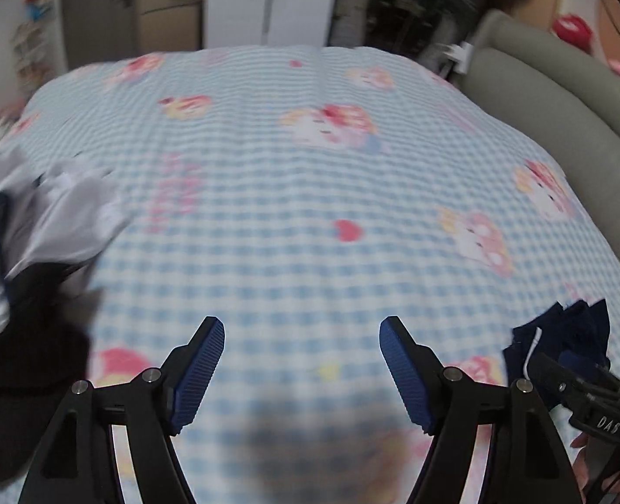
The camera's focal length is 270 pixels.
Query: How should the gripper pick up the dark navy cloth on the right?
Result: Pinch a raised fold of the cloth and lift it gently, without catching the sheet underneath.
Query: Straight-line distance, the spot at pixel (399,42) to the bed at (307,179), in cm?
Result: approximately 174.4 cm
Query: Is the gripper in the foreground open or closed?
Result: The gripper is open, with a wide gap between its two fingers.
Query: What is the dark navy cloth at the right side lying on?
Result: On the checked bedsheet
